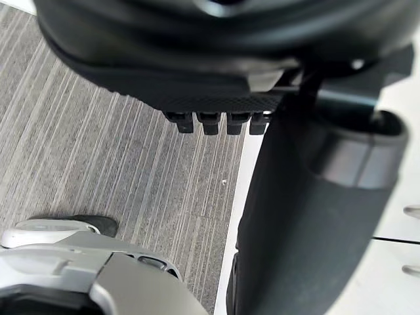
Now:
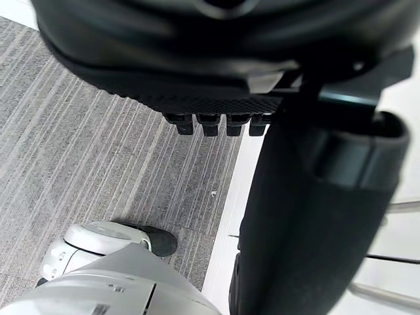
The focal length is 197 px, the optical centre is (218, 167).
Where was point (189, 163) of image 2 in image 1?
[199, 153]
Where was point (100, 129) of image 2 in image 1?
[106, 123]
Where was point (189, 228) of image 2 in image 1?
[204, 216]
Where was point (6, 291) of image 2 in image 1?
hidden
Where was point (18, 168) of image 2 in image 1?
[26, 170]
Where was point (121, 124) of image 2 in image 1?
[128, 116]
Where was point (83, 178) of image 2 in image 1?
[96, 176]
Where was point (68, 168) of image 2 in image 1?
[79, 166]
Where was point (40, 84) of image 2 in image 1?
[33, 74]
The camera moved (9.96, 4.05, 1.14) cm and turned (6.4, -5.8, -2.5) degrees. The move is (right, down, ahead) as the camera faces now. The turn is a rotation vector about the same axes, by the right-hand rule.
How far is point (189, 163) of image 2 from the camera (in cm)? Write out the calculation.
Same point in image 1: (199, 153)
Lens distortion: small
Corrected for the turn = (199, 153) rotated by (-6.4, 5.8, 2.5) degrees = (219, 175)
Parallax in x = 219 - 189 = 30 px
Pixels from centre = 219 - 218 = 1 px
Depth = (focal length * move right - pixels from centre * move ahead) / parallax = (197 * 9.96 - 1 * 1.14) / 30 = (1962.12 - 1.14) / 30 = 1960.98 / 30 = 65.4 cm
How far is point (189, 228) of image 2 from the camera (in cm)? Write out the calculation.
Same point in image 1: (204, 216)
Lens distortion: small
Corrected for the turn = (204, 216) rotated by (-6.4, 5.8, 2.5) degrees = (221, 240)
Parallax in x = 221 - 189 = 32 px
Pixels from centre = 221 - 218 = 3 px
Depth = (focal length * move right - pixels from centre * move ahead) / parallax = (197 * 9.96 - 3 * 1.14) / 32 = (1962.12 - 3.42) / 32 = 1958.7 / 32 = 61.2 cm
